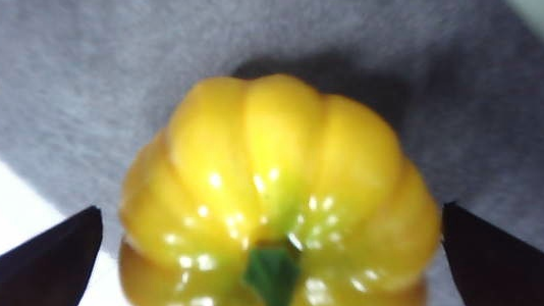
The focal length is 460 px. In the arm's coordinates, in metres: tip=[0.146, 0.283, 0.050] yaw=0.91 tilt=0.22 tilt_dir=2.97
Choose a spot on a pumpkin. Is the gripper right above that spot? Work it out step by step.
Pumpkin: pixel (278, 208)
Where the gripper would land: (274, 220)
Offset right in the image: about 0.003 m
Offset up in the image: about 0.014 m
Image right, in the arm's axes = (cos(yaw), sin(yaw)) = (cos(0.91), sin(0.91)) = (0.614, 0.790)
Image up, in the arm's axes = (-sin(yaw), cos(yaw)) = (-0.790, 0.614)
Move = offset right * image right + offset up * image up = 0.003 * (0.614, 0.790) + 0.014 * (-0.790, 0.614) = (-0.009, 0.011) m
Target = tip + move = (0.146, 0.283) + (-0.009, 0.011) = (0.137, 0.294) m
Distance to move = sqrt((-0.009)^2 + 0.011^2) = 0.014 m
Lined up (within 0.02 m)? 0.014 < 0.02, so yes
